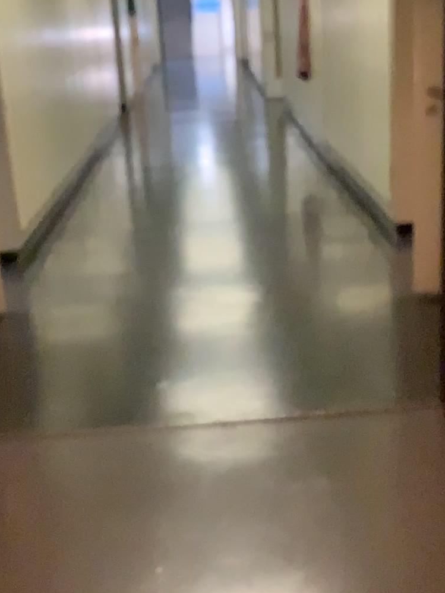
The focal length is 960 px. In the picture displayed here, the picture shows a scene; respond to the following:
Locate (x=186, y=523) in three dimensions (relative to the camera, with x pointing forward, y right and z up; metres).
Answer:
(2.87, -0.11, -0.68)

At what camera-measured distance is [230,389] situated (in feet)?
12.5

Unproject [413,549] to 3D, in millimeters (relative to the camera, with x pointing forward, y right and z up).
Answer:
(2637, 524, -698)

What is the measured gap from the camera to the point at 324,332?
4.36 meters

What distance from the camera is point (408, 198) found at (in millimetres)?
4683

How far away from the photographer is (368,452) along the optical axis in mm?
3246

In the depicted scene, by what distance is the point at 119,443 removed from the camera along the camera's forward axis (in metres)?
3.43

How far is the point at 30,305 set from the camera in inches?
196

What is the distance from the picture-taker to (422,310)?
179 inches

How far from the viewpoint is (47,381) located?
4.01 m

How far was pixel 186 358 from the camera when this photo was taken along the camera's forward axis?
416 centimetres
